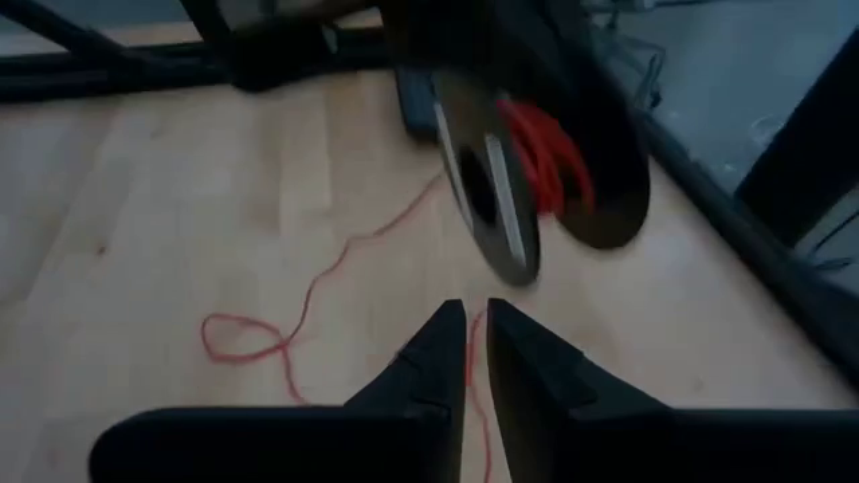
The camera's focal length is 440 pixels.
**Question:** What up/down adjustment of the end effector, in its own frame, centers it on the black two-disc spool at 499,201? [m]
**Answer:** 0.024 up

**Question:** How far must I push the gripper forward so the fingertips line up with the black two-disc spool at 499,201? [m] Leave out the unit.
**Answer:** 0.020

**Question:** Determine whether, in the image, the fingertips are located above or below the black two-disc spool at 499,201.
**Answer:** below

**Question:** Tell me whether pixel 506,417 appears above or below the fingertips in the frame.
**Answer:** below

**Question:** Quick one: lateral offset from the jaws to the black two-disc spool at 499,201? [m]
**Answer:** 0.008 right

